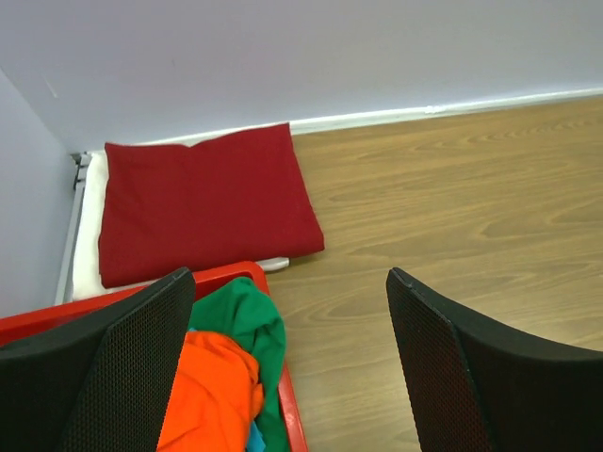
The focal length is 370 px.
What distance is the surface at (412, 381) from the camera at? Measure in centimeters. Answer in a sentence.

The z-distance from the camera to the surface at (412, 381) is 11.8 cm.

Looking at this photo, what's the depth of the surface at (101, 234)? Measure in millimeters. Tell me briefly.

The depth of the surface at (101, 234) is 460 mm.

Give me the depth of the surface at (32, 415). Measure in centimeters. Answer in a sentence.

The distance from the camera to the surface at (32, 415) is 6.3 cm.

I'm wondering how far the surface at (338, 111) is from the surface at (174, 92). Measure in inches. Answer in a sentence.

The vector from the surface at (174, 92) to the surface at (338, 111) has a length of 10.4 in.

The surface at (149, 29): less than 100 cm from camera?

yes

